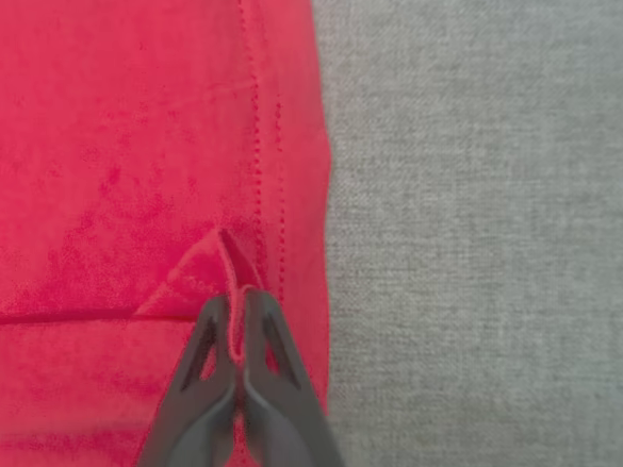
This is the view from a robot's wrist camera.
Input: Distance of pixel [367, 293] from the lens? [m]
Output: 0.121 m from the camera.
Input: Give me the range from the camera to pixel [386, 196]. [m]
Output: It's 0.121 m away.
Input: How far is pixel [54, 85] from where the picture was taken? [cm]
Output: Estimated at 12.4 cm.
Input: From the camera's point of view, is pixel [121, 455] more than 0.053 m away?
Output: yes
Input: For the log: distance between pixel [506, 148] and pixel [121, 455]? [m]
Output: Approximately 0.113 m.
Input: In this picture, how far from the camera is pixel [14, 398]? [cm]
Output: 11.8 cm.
